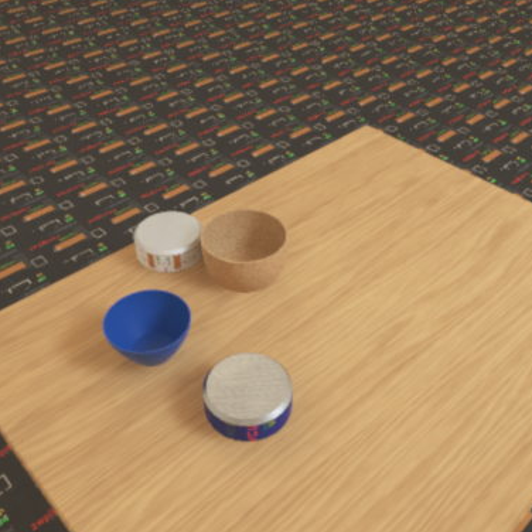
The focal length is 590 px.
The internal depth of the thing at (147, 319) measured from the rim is 4.4 cm.
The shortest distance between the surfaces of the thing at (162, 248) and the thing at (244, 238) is 0.7 cm.
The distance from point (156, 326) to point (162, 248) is 10.4 cm.
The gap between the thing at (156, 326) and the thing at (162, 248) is 7.7 cm.
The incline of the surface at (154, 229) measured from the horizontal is 0 degrees.
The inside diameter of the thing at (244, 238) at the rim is 9.7 cm.
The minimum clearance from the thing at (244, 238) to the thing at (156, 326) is 6.6 cm.
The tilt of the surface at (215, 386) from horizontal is 0 degrees.
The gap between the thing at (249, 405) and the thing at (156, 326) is 4.0 cm.
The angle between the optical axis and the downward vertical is 49 degrees.
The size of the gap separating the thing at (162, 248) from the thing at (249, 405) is 16.9 cm.
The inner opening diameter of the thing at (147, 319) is 8.5 cm.
